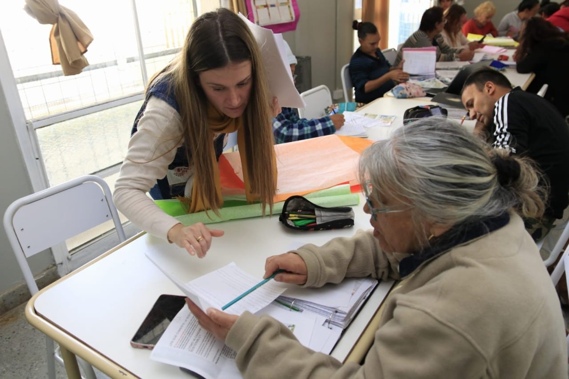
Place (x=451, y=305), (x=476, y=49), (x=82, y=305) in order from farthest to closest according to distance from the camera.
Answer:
1. (x=476, y=49)
2. (x=82, y=305)
3. (x=451, y=305)

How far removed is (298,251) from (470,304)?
0.51m

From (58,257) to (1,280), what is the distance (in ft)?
0.93

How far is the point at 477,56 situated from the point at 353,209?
3.73 m

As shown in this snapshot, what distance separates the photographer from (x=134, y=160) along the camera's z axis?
47.1 inches

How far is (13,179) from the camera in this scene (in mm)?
2006

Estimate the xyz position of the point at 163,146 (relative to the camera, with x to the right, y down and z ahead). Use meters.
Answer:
(-0.36, -0.13, 1.21)

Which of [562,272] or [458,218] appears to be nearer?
[458,218]

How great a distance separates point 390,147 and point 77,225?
115cm

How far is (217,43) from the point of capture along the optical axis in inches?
45.1

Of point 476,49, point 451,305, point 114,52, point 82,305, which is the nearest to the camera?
point 451,305

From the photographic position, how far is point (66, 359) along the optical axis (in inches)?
39.7

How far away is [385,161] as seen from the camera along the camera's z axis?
74cm

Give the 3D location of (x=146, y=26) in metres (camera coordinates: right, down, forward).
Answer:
(-0.93, -1.09, 2.72)

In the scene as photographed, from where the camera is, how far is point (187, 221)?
4.39 ft

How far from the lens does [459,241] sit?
698mm

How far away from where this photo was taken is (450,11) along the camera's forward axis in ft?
15.1

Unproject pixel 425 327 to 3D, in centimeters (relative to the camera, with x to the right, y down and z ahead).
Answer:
(21, 21, 61)

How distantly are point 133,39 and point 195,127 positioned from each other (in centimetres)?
178

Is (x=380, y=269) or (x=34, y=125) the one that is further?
(x=34, y=125)

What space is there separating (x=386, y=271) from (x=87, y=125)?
7.00 ft

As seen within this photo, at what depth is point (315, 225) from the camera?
1.27m
